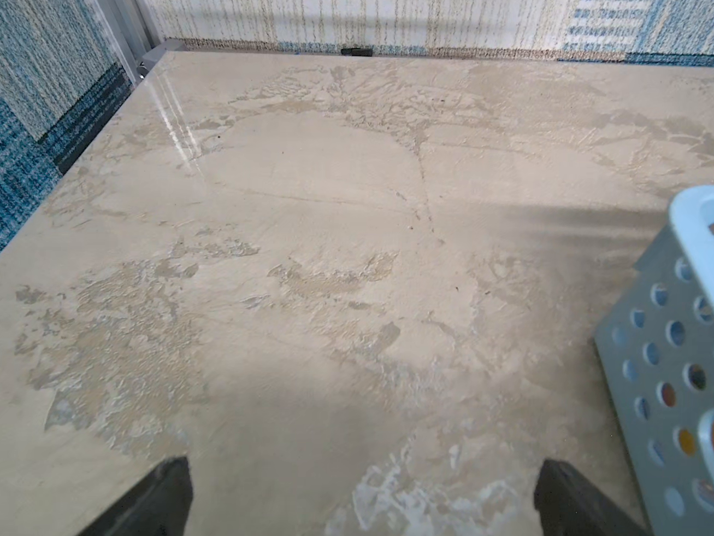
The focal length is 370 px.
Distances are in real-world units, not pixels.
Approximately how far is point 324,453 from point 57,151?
35.3 cm

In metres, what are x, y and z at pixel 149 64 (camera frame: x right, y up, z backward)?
(-0.203, 0.187, -0.371)

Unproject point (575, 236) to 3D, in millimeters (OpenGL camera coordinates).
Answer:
(131, 18, -214)

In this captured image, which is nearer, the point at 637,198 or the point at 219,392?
the point at 219,392

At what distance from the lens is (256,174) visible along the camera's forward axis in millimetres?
259

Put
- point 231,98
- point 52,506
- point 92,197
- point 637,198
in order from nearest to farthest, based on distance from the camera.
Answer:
point 52,506
point 637,198
point 92,197
point 231,98

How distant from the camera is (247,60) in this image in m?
0.350

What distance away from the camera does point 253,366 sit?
17.9cm

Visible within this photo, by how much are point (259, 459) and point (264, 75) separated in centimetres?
30.0

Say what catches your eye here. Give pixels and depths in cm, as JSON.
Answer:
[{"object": "basket wall", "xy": [677, 349], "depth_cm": 11.4}]

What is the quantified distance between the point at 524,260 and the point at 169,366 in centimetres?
19.4

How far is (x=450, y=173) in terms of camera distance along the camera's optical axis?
0.819 ft

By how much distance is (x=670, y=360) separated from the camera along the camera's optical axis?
0.118 m

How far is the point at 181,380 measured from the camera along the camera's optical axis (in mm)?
177

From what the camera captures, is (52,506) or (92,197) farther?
(92,197)

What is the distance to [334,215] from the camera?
0.764 feet

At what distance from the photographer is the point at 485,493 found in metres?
0.143

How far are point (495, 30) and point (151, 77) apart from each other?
326 mm
